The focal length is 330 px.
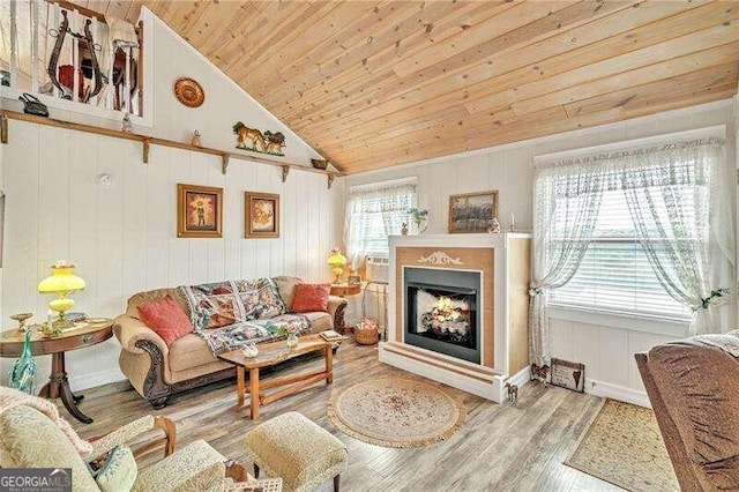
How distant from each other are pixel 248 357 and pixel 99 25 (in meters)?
3.97

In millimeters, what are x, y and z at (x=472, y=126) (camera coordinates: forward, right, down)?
(3512, 1108, -1281)

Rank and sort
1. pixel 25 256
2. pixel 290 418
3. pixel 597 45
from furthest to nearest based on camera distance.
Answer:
pixel 25 256
pixel 597 45
pixel 290 418

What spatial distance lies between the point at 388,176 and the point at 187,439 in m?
3.86

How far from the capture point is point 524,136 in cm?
342

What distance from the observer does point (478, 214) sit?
12.7ft

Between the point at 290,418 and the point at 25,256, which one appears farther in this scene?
the point at 25,256

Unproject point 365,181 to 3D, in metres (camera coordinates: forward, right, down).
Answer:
(5.22, -0.06, -1.02)

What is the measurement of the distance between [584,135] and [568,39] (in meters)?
1.05

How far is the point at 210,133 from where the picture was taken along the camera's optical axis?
4.16m

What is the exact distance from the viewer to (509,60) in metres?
2.69

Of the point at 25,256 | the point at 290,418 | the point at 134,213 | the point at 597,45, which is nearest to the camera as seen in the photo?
the point at 290,418

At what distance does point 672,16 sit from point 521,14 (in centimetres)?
90

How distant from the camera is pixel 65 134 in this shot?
3168mm

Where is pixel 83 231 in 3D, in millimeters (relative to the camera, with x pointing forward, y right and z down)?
(3250, -2835, -143)

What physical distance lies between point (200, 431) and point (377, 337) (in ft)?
8.40

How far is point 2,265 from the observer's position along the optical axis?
9.34 ft

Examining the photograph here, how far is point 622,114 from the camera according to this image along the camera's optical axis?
9.31ft

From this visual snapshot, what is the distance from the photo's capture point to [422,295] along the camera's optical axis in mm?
3836

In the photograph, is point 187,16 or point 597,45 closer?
point 597,45

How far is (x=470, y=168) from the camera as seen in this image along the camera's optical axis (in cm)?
395

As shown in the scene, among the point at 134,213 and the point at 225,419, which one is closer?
the point at 225,419

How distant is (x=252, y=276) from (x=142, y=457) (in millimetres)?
2494
